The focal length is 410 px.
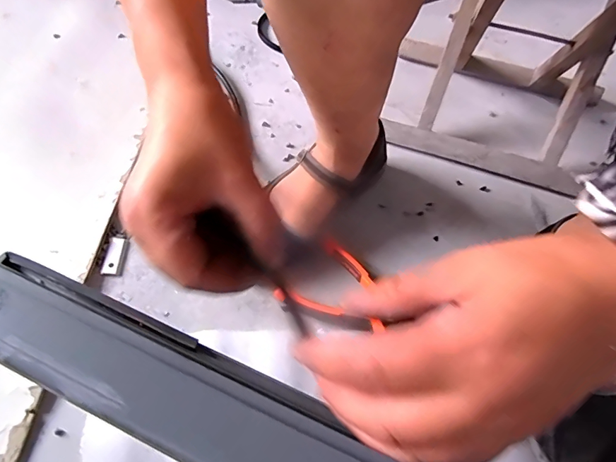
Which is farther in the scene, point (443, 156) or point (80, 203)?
point (443, 156)

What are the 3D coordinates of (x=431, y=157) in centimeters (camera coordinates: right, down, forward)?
(16.8, -10.1, 57.8)

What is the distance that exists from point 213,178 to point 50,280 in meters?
0.16

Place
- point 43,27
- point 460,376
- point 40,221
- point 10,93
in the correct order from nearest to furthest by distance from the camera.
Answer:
point 460,376 < point 40,221 < point 10,93 < point 43,27

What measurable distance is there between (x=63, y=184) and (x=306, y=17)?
1.345 ft

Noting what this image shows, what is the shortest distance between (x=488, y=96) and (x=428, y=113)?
7.56 inches

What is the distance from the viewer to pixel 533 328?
0.505ft

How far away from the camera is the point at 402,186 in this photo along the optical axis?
22.00 inches

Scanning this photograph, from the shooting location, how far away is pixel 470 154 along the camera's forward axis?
1.862ft

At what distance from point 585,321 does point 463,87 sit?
2.077 feet

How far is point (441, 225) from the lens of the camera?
520mm

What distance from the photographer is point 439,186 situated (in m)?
0.57

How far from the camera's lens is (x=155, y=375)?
7.55 inches

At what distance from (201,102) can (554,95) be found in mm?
639

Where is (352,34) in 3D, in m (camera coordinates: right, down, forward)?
(0.027, -0.122, 0.260)

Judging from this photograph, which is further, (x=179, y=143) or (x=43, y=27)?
(x=43, y=27)

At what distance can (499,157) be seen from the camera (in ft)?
1.87

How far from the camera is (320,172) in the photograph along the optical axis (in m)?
0.45

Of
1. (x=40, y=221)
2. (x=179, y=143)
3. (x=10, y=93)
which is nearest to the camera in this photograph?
(x=179, y=143)

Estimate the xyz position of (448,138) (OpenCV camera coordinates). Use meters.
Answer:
(0.190, -0.126, 0.574)

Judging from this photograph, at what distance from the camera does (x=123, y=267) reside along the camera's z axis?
447mm

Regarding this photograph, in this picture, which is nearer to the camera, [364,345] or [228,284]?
[364,345]

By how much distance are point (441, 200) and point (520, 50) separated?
468 mm
